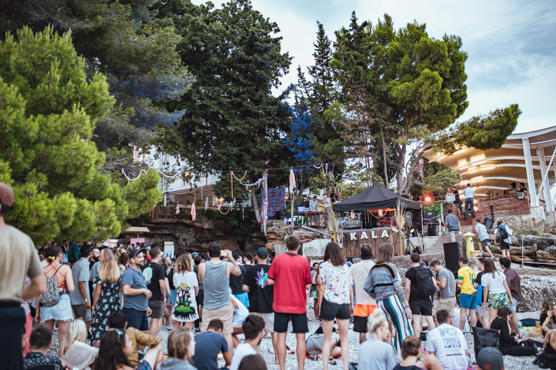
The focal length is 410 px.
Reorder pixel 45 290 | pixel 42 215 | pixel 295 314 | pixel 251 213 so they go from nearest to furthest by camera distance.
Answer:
1. pixel 45 290
2. pixel 295 314
3. pixel 42 215
4. pixel 251 213

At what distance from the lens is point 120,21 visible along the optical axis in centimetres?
1200

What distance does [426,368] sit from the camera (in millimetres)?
4699

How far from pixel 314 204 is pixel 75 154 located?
1780 cm

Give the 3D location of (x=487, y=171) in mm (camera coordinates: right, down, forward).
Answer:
(15470, -1007, 29969)

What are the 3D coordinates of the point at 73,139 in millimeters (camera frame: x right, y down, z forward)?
(-3764, -841, 7473)

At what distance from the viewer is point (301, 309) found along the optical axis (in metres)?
5.16

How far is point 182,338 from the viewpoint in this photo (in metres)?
3.79

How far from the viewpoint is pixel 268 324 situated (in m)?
6.31

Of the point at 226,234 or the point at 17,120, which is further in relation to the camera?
the point at 226,234

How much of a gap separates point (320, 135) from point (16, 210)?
20622 millimetres

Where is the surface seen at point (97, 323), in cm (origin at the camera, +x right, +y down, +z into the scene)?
(-260, 200, 583)

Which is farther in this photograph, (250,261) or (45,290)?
(250,261)

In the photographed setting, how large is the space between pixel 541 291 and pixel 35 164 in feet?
41.3

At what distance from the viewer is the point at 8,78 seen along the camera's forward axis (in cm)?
767

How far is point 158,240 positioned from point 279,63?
1551 centimetres

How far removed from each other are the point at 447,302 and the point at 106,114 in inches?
330

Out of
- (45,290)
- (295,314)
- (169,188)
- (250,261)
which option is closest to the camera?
(45,290)

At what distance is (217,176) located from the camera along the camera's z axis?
2531cm

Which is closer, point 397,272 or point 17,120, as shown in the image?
point 397,272

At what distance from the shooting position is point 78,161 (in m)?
7.49

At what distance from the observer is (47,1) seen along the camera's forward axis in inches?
422

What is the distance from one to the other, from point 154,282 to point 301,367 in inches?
120
